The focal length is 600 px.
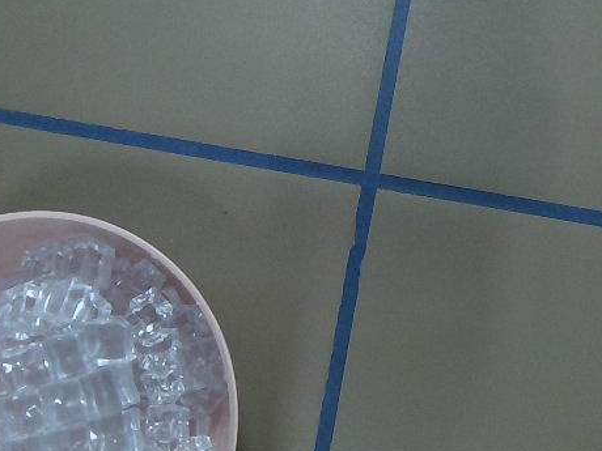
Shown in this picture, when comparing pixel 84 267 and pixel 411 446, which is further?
pixel 411 446

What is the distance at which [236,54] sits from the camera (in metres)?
0.411

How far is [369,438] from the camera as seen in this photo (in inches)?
15.01

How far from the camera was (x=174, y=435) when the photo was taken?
1.114 feet

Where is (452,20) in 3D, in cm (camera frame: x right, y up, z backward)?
(10.2, 13.9, -40.0)

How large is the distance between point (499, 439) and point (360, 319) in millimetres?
114

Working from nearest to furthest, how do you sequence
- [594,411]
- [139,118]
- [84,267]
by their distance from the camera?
[84,267], [594,411], [139,118]

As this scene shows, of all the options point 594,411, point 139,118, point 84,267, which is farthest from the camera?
point 139,118

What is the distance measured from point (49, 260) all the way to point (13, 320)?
3.7 centimetres

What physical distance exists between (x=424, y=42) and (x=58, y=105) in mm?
250

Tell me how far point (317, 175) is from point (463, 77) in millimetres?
118

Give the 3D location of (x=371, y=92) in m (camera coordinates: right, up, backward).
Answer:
(0.047, 0.089, -0.401)

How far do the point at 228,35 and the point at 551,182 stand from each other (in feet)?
0.777

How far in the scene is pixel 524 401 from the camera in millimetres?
375

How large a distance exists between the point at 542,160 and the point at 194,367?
0.829ft

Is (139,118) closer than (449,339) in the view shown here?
No

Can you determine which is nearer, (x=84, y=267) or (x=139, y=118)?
(x=84, y=267)

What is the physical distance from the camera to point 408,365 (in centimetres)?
38.3

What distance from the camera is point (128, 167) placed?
0.409 meters

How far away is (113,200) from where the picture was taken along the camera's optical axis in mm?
409

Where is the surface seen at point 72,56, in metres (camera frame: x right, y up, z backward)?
(-0.154, 0.115, -0.420)

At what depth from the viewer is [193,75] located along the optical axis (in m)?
0.412

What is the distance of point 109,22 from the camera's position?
42.0 cm
